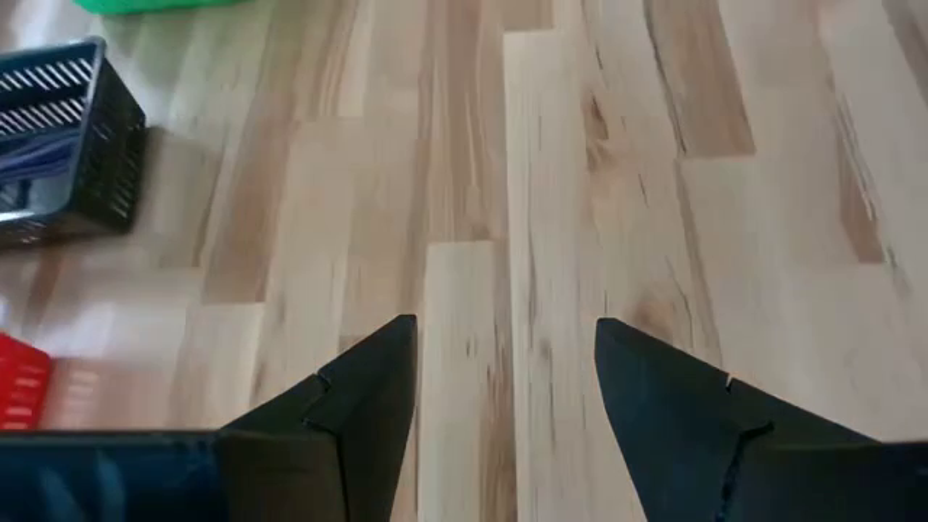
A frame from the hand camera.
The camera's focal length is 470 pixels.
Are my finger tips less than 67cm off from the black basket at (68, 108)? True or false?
True
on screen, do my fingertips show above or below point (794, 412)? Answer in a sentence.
The fingertips appear above point (794, 412) in the picture.
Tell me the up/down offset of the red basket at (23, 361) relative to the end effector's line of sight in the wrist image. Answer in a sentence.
The vertical component of the red basket at (23, 361)'s offset from the gripper axis, in the wrist image, is 6.9cm down.
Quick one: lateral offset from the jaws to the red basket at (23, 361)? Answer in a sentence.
Lining my fingers up with the red basket at (23, 361) takes a sideways move of 23.2cm left.
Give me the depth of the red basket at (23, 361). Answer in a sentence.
From the viewpoint of this photo, the red basket at (23, 361) is 23.3cm away.
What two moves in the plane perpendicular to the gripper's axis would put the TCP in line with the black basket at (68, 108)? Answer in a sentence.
The alignment correction needed for the black basket at (68, 108) in the end effector's frame is 26.4cm left and 4.9cm up.
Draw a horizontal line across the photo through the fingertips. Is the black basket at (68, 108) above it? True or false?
True.
